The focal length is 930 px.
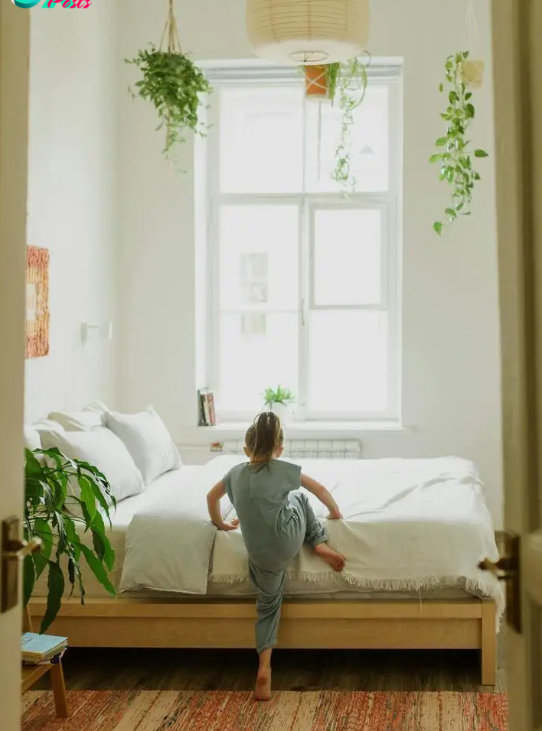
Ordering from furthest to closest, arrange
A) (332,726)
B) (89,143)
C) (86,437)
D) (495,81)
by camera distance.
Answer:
(89,143) > (86,437) > (332,726) > (495,81)

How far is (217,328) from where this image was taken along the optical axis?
6.24m

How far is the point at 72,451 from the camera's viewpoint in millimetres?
3860

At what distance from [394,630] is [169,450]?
1867 mm

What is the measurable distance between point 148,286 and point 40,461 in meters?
2.55

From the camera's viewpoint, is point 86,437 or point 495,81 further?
point 86,437

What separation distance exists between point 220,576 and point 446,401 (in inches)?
110

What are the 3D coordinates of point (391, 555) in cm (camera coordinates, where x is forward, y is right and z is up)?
(339, 44, -69)

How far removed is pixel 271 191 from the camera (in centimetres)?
623

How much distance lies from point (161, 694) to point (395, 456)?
2.85m

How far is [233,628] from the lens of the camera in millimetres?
3444

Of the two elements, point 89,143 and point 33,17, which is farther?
point 89,143

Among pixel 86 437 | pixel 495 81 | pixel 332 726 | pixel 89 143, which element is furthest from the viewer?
pixel 89 143

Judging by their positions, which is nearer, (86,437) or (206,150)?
(86,437)

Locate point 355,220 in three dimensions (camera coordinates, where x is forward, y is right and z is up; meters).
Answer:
(6.16, 0.56, 0.96)

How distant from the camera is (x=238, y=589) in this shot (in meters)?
3.43

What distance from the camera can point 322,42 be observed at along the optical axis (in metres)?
3.75

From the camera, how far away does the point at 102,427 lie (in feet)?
14.7

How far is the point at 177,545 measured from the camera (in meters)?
3.41

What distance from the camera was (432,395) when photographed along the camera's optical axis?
5826 mm

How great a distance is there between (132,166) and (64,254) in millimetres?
1227

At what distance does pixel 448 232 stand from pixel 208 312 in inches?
64.9

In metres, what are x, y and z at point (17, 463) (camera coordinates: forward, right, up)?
(1.55, -0.42, -0.16)
